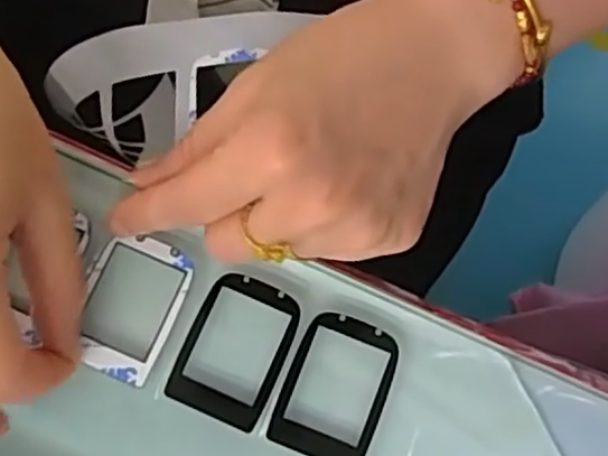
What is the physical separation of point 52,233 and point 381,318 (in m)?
0.12

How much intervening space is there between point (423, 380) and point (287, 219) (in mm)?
86

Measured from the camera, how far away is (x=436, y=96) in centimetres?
26.6

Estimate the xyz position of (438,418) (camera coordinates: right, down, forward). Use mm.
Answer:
(49, 69, 286)

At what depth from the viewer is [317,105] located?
0.24 m

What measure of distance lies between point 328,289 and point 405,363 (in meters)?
0.04

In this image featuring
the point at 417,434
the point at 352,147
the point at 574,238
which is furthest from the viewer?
the point at 574,238

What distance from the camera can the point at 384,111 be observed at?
254mm

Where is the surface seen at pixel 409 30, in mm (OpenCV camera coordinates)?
(36, -67, 266)

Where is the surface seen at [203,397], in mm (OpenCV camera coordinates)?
(-36, 61, 283)

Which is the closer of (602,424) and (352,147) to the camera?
(352,147)

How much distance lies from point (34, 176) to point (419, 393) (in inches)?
6.05

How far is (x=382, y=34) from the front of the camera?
0.26 metres

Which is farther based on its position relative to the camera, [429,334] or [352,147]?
[429,334]

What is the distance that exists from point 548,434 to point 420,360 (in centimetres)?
5.3

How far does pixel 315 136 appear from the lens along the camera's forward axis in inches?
9.43

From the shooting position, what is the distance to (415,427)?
285mm

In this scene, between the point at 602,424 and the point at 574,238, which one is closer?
the point at 602,424

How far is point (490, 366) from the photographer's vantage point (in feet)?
0.95

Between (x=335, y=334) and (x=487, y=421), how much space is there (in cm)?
6.4

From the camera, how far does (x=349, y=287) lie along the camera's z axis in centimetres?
29.7

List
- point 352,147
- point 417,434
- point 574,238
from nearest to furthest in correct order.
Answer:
1. point 352,147
2. point 417,434
3. point 574,238

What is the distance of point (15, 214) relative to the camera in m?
0.24
